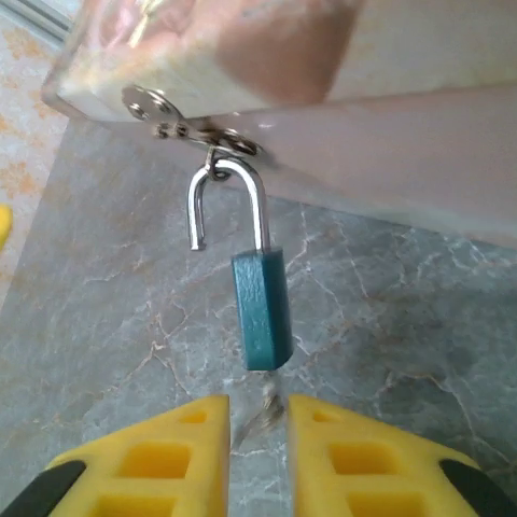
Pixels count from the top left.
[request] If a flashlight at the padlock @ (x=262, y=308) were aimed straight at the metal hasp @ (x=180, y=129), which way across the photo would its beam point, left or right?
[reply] Left
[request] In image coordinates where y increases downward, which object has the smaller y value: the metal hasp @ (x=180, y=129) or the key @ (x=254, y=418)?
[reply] The metal hasp
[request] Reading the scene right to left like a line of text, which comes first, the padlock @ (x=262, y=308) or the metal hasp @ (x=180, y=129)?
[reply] The padlock
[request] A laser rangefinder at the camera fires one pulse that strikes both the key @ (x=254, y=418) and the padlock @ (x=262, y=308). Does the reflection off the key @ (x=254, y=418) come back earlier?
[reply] No
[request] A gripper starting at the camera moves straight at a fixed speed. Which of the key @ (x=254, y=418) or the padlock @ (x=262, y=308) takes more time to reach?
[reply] The key
